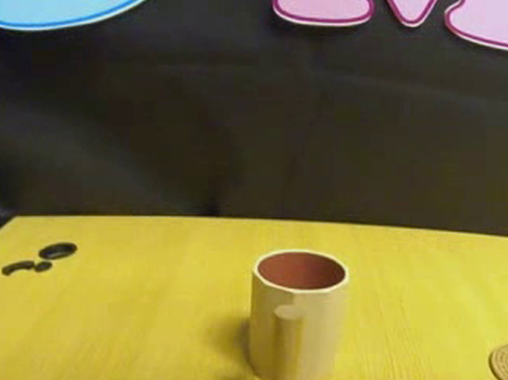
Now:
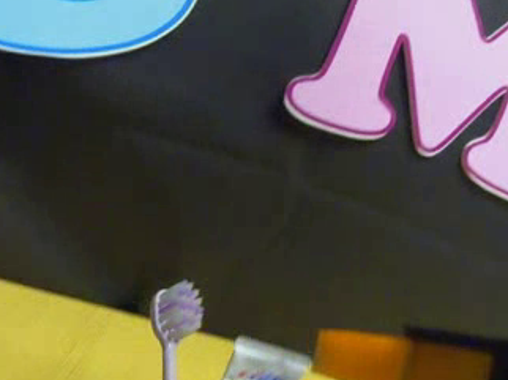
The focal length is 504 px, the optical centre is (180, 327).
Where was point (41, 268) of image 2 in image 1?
[128, 197]
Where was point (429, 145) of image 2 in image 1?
[412, 18]
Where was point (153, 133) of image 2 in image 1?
[180, 64]
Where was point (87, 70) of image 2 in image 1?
[110, 28]
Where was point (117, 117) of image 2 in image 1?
[147, 59]
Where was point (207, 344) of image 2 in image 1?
[280, 224]
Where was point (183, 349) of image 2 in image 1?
[265, 237]
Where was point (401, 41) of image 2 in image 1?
out of view
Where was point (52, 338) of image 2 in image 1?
[151, 248]
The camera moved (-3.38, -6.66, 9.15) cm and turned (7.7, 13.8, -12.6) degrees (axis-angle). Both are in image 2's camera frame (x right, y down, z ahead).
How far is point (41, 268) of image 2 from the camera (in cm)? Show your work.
Match in image 1: (128, 197)
Lens distortion: too large to triangulate
Estimated depth ≈ 60.9 cm
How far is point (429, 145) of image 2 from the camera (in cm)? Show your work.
Match in image 1: (412, 18)
Lens distortion: too large to triangulate
Estimated depth ≈ 44.9 cm
